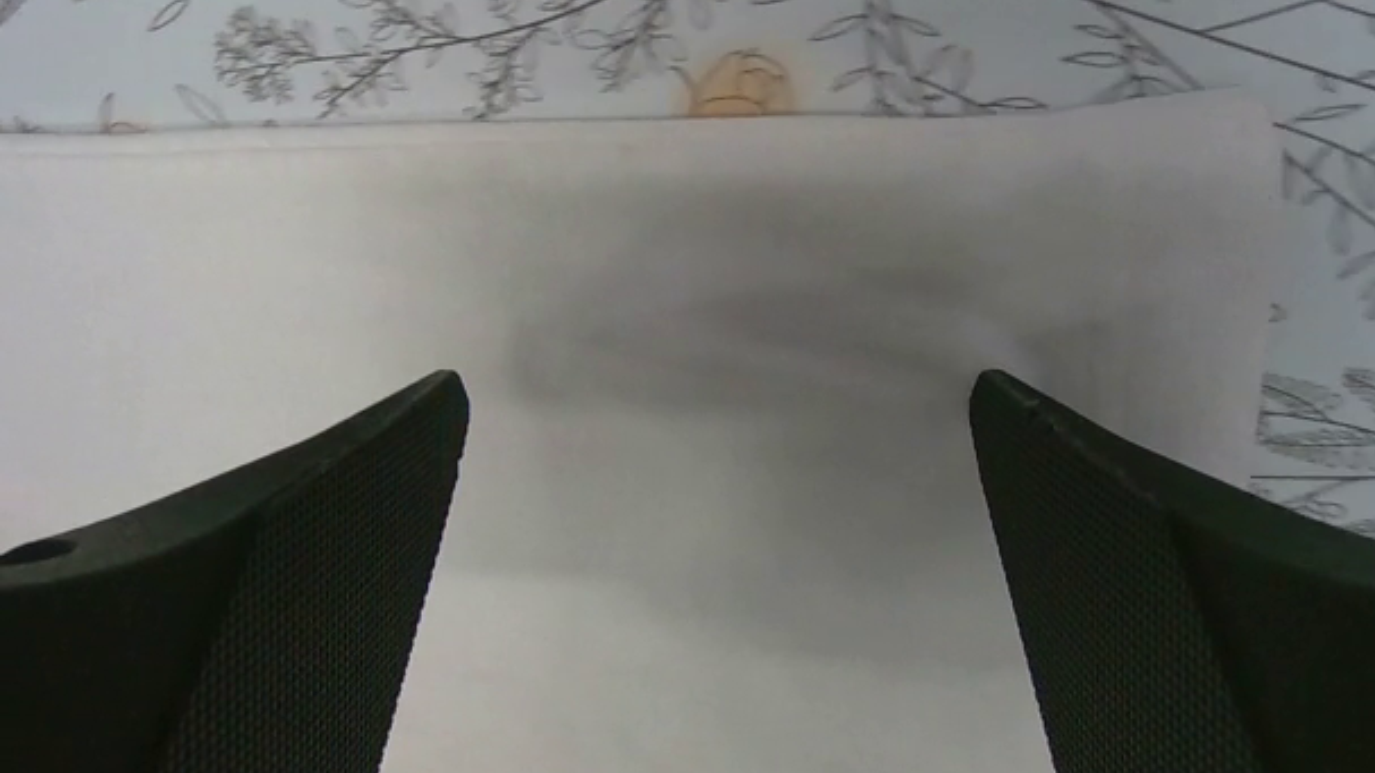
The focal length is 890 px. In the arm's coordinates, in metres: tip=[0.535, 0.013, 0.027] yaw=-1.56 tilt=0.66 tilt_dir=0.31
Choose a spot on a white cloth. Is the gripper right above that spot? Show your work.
White cloth: pixel (716, 588)
Where the gripper would land: (735, 362)
Offset right in the picture ≈ -0.004 m
Offset up in the picture ≈ -0.048 m
Picture right, in the arm's axes = (cos(yaw), sin(yaw)) = (cos(-1.56), sin(-1.56)) = (0.011, -1.000)
Picture up, in the arm's axes = (-sin(yaw), cos(yaw)) = (1.000, 0.011)
Move = offset right · picture right + offset up · picture up = -0.004 · (0.011, -1.000) + (-0.048) · (1.000, 0.011) = (-0.048, 0.003) m
Target = tip + move = (0.535, 0.013) + (-0.048, 0.003) = (0.487, 0.016) m
Distance to move = √((-0.048)² + 0.003²) = 0.048 m
Lined up (within 0.02 m)? 0.048 ≥ 0.02, so no
